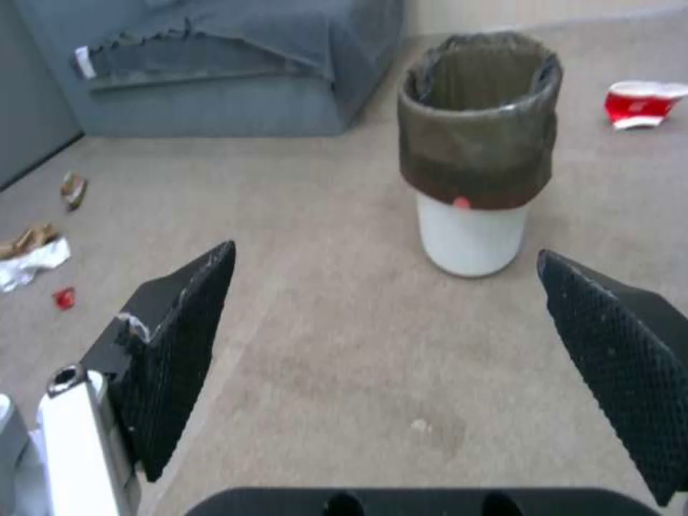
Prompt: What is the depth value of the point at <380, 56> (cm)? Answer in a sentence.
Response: The distance between the lens and the point at <380, 56> is 123 centimetres.

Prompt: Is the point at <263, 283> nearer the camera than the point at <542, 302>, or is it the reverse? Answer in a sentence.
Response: For the point at <263, 283> versus the point at <542, 302>, closer to the camera is the point at <542, 302>.

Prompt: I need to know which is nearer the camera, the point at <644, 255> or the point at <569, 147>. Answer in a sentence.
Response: The nearer to the camera, of the point at <644, 255> and the point at <569, 147>, is the point at <644, 255>.

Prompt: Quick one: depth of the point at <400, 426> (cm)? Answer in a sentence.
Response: In camera coordinates, the point at <400, 426> has a depth of 50 centimetres.

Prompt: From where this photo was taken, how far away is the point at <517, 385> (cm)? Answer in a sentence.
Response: Along the camera's viewing axis, the point at <517, 385> is 50 centimetres out.

